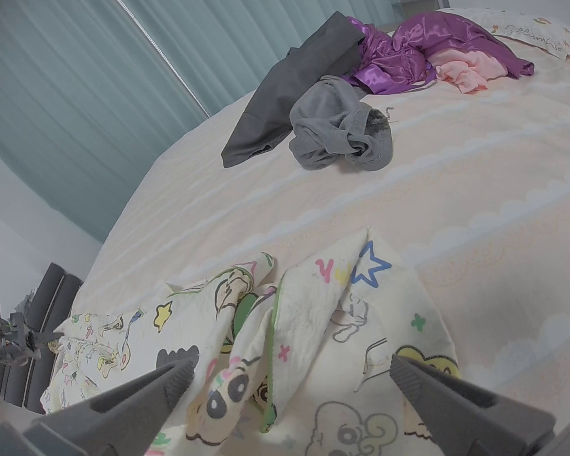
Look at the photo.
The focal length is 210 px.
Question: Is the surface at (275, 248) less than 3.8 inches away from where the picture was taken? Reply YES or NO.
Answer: NO

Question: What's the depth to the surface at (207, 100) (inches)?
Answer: 48.7

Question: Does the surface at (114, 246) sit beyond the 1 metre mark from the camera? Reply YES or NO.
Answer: NO

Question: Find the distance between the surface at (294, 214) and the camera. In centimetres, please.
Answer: 19.5

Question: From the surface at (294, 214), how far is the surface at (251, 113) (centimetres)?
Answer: 23.0

